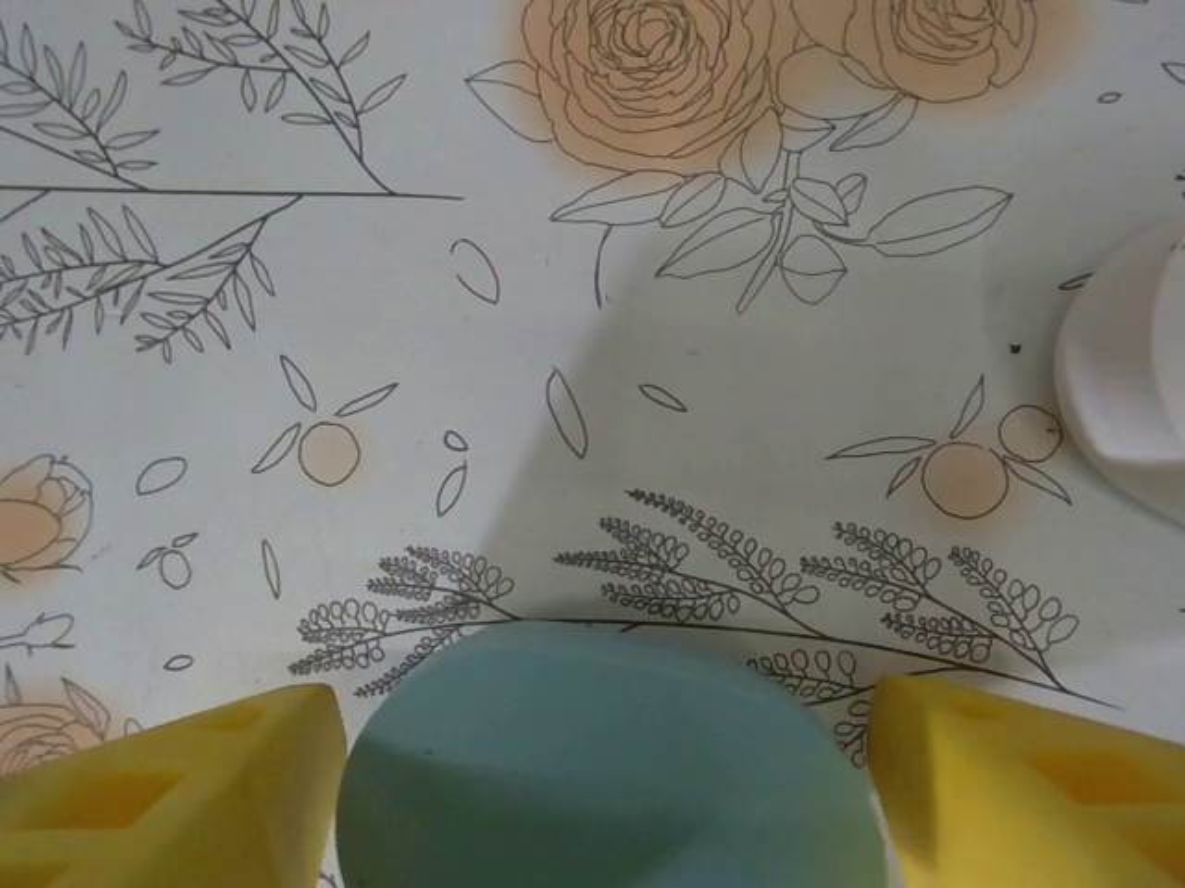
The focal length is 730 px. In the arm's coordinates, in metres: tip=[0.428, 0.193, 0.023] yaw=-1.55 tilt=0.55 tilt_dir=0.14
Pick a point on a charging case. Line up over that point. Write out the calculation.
Charging case: at (597, 731)
Where the gripper would land: (607, 718)
Gap right in the picture: about 0.000 m
Gap up in the picture: about 0.003 m
Picture right, in the arm's axes = (cos(yaw), sin(yaw)) = (cos(-1.55), sin(-1.55)) = (0.021, -1.000)
Picture up, in the arm's axes = (-sin(yaw), cos(yaw)) = (1.000, 0.021)
Move = gap right * picture right + gap up * picture up = 0.000 * (0.021, -1.000) + 0.003 * (1.000, 0.021) = (0.003, 0.000) m
New position = tip + move = (0.428, 0.193) + (0.003, 0.000) = (0.431, 0.193) m
Distance to move = sqrt(0.003^2 + 0.000^2) = 0.003 m
Lined up to begin with (within 0.02 m)? 0.003 < 0.02, so yes
